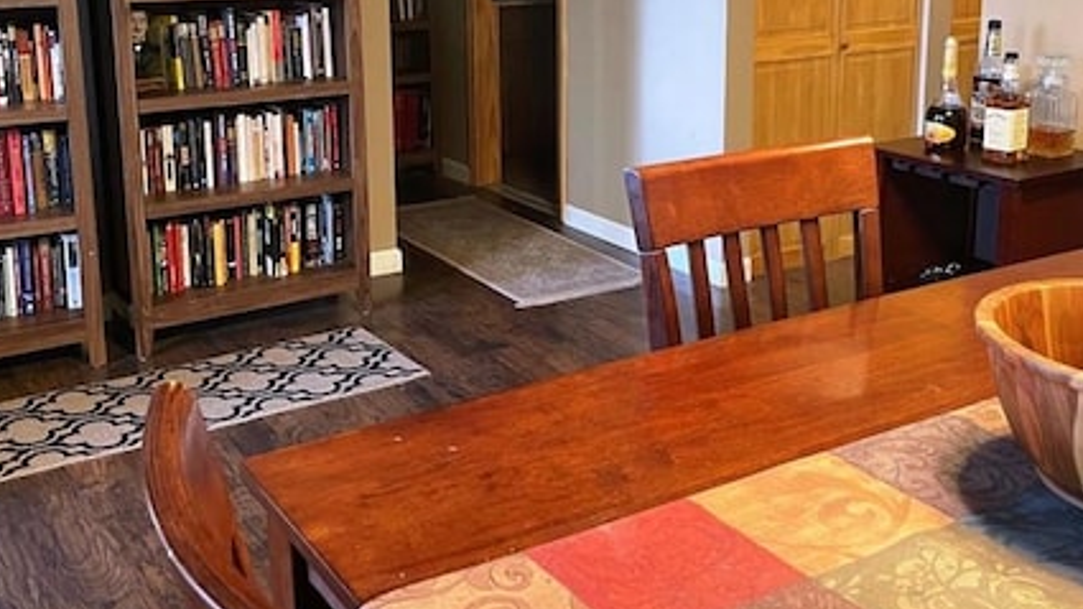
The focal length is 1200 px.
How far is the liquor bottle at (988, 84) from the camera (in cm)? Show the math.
Endpoints: (999, 19), (972, 147)
True size ≈ 32.4 cm
Size in the image = sqrt((999 - 972)^2 + (147 - 19)^2) = 131 px
Depth = focal length * true size / size in the image = 1200 * 32.4 / 131 = 296.8 cm
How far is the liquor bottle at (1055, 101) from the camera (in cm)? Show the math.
Endpoints: (1053, 56), (1052, 158)
True size ≈ 24.5 cm
Size in the image = sqrt((1053 - 1052)^2 + (158 - 56)^2) = 102 px
Depth = focal length * true size / size in the image = 1200 * 24.5 / 102 = 288.2 cm
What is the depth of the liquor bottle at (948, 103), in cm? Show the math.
Endpoints: (946, 36), (946, 151)
True size ≈ 28.4 cm
Size in the image = 151 - 36 = 115 px
Depth = focal length * true size / size in the image = 1200 * 28.4 / 115 = 296.3 cm
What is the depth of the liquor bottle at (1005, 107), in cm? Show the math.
Endpoints: (1007, 52), (1005, 162)
True size ≈ 25.6 cm
Size in the image = sqrt((1007 - 1005)^2 + (162 - 52)^2) = 110 px
Depth = focal length * true size / size in the image = 1200 * 25.6 / 110 = 279.3 cm
